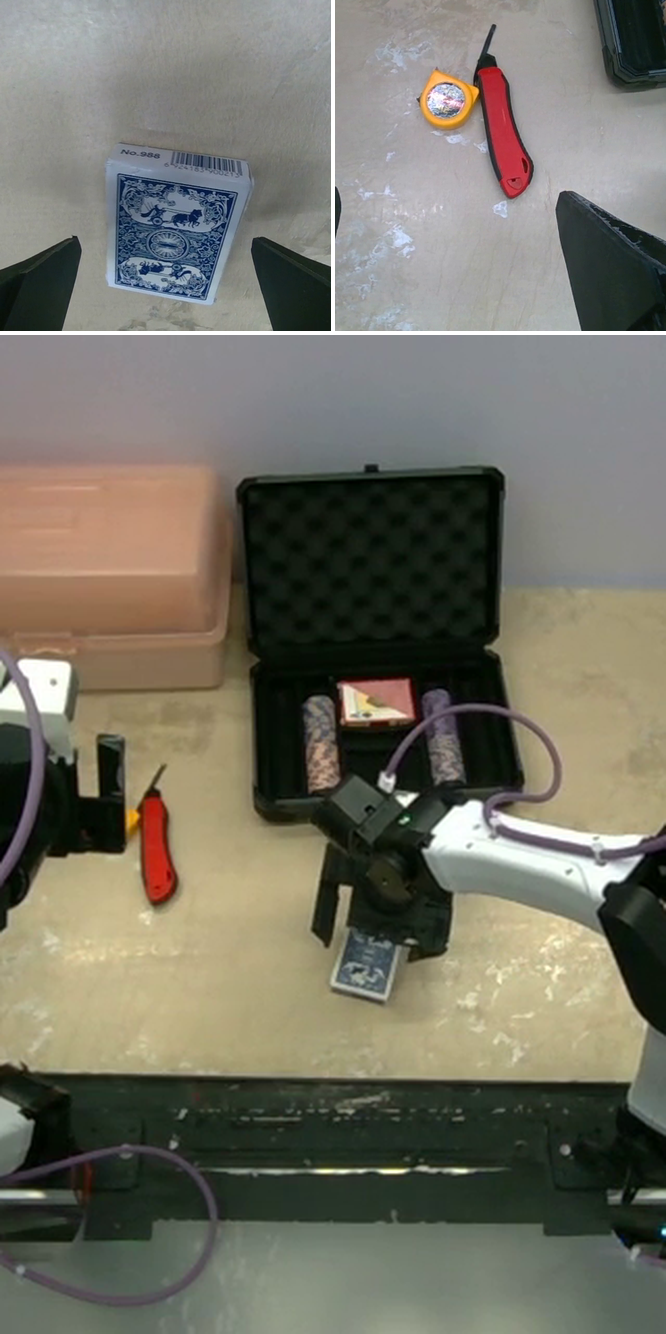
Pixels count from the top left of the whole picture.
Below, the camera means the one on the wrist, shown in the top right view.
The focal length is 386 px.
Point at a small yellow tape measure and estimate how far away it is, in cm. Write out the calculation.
Position in the image: (446, 100)
Edges: (435, 126), (457, 79)
Span in pixels = √((457 - 435)² + (126 - 79)²) = 52 px
True span ≈ 5.6 cm
Depth = focal length × true span / span in pixels = 386 × 5.6 / 52 = 41.6 cm
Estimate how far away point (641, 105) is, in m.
0.418
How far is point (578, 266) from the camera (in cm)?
11.9
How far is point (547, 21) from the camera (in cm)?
44.5
